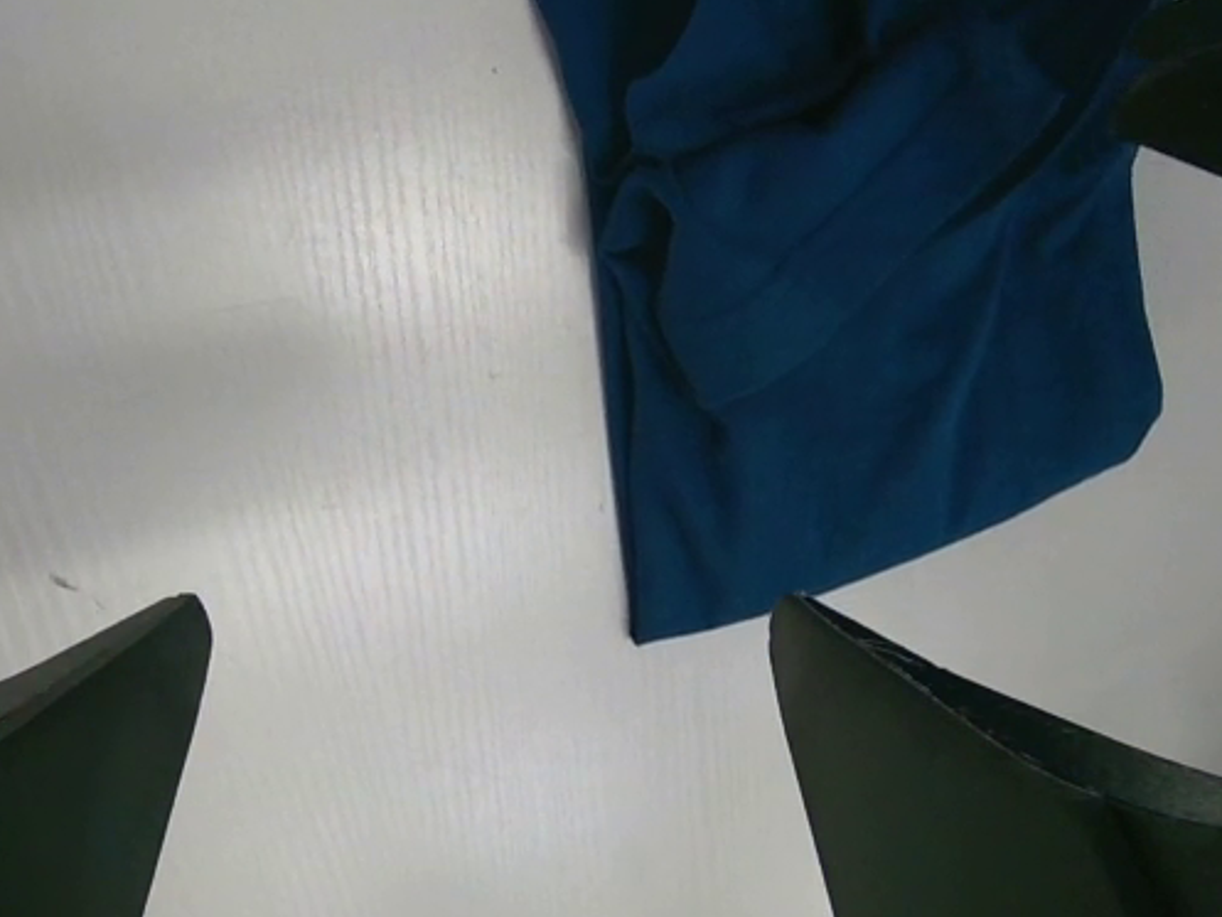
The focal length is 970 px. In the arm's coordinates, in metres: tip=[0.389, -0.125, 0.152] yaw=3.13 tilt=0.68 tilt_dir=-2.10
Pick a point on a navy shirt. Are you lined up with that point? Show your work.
Navy shirt: at (859, 271)
Spot straight below the gripper: (311, 436)
Offset right in the image ≈ 0.171 m
Offset up in the image ≈ 0.041 m
Image right, in the arm's axes = (cos(yaw), sin(yaw)) = (cos(3.13), sin(3.13)) = (-1.000, 0.012)
Image up, in the arm's axes = (-sin(yaw), cos(yaw)) = (-0.012, -1.000)
Move = offset right × image right + offset up × image up = 0.171 × (-1.000, 0.012) + 0.041 × (-0.012, -1.000) = (-0.171, -0.039) m
Goal = tip + move = (0.389, -0.125) + (-0.171, -0.039) = (0.218, -0.164) m
Distance to move = √((-0.171)² + (-0.039)²) = 0.175 m
Lined up (within 0.02 m)? 0.175 ≥ 0.02, so no
